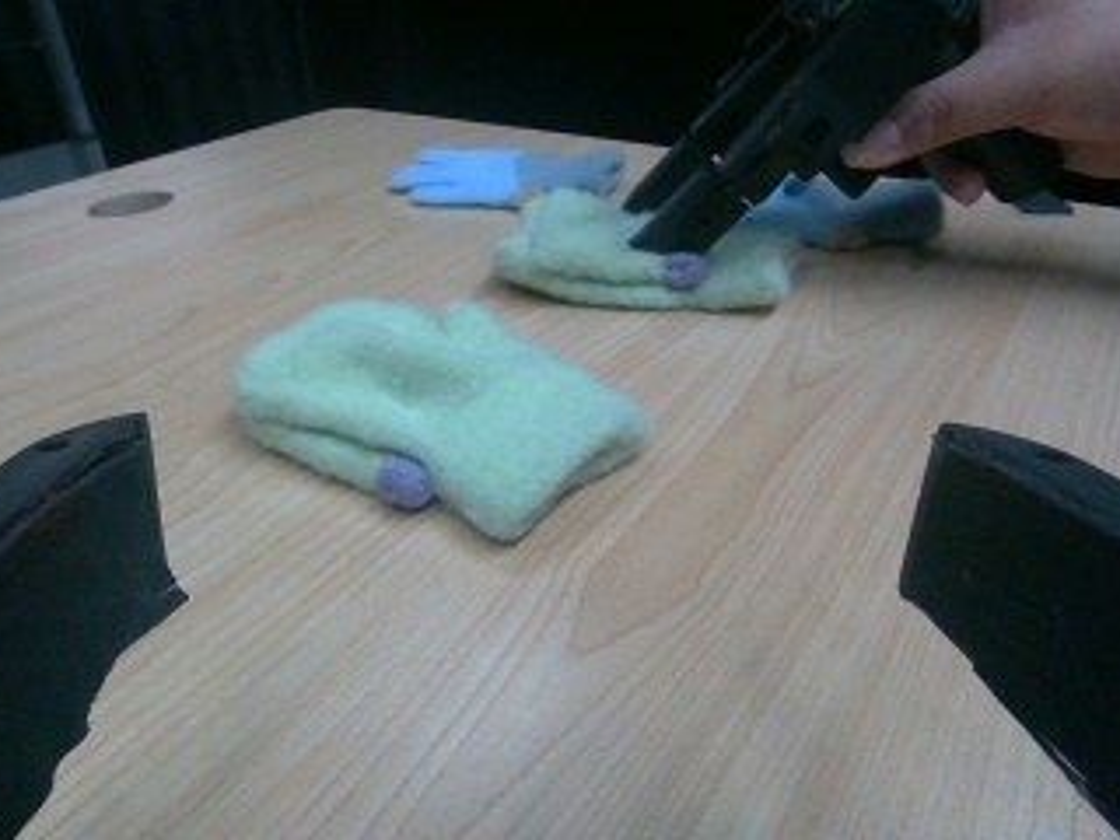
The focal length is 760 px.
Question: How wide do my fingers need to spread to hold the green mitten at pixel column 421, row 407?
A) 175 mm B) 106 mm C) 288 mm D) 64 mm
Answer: B

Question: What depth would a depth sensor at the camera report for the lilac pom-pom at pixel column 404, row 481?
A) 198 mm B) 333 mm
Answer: A

